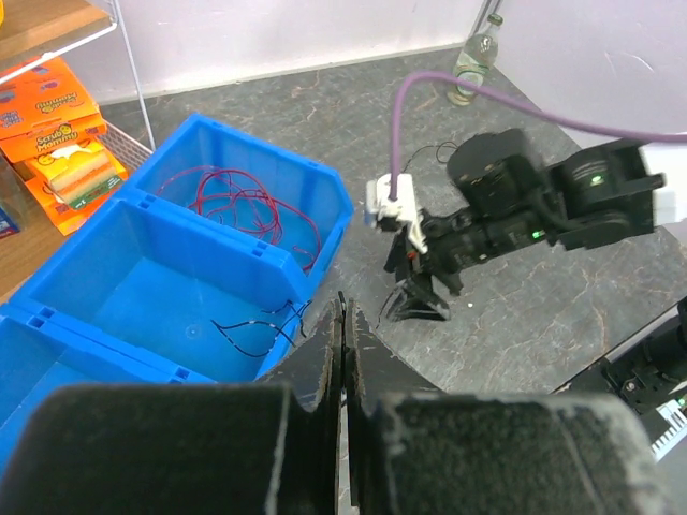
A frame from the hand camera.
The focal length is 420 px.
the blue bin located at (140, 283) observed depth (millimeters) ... 514
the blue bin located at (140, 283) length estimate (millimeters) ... 241
